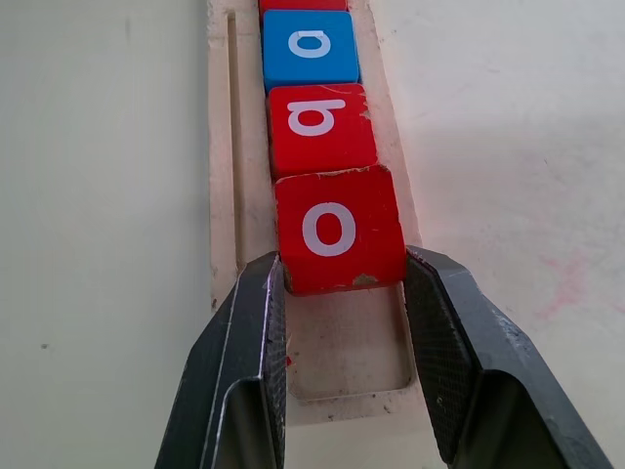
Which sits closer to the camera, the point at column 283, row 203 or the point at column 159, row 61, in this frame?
The point at column 283, row 203
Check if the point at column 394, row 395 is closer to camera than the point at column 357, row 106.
Yes
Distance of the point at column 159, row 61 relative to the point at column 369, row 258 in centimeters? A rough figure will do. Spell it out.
Eleven centimetres
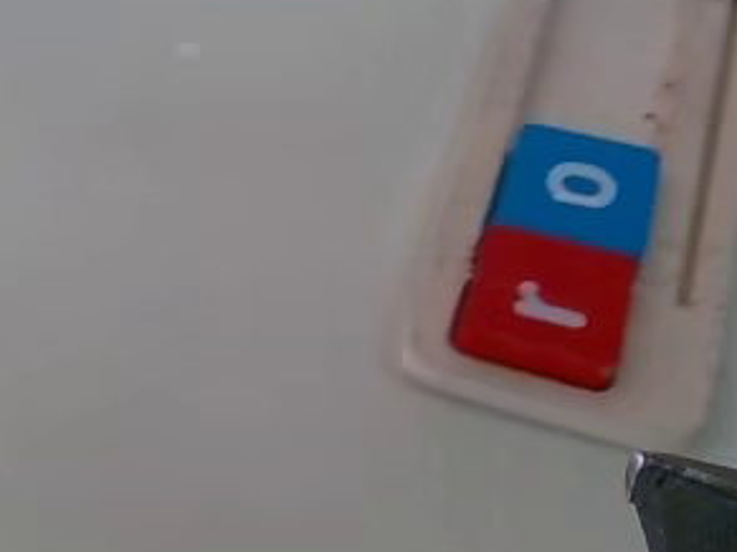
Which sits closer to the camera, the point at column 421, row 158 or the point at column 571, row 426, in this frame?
The point at column 571, row 426
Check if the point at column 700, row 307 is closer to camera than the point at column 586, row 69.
Yes
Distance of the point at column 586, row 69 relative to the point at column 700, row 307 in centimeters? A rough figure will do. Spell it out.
Seven centimetres
